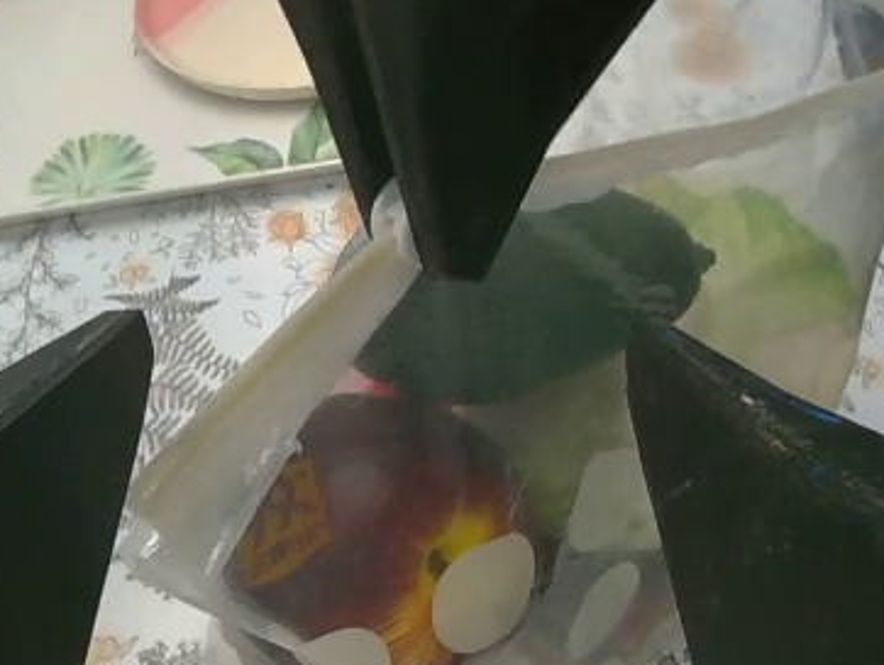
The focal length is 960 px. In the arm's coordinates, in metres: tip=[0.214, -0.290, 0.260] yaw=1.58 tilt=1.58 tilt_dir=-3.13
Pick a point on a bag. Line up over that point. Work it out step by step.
Bag: pixel (404, 519)
Going straight down, the gripper lands at: (426, 457)
Error right in the image ≈ -0.006 m
Error up in the image ≈ -0.008 m
Image right, in the arm's axes = (cos(yaw), sin(yaw)) = (cos(1.58), sin(1.58)) = (-0.009, 1.000)
Image up, in the arm's axes = (-sin(yaw), cos(yaw)) = (-1.000, -0.009)
Move = error right · image right + error up · image up = -0.006 · (-0.009, 1.000) + (-0.008) · (-1.000, -0.009) = (0.008, -0.006) m
Target = tip + move = (0.214, -0.290) + (0.008, -0.006) = (0.222, -0.296) m
Distance to move = √(0.008² + (-0.006)²) = 0.010 m
Lined up before the move (within 0.02 m)? 0.010 < 0.02, so yes
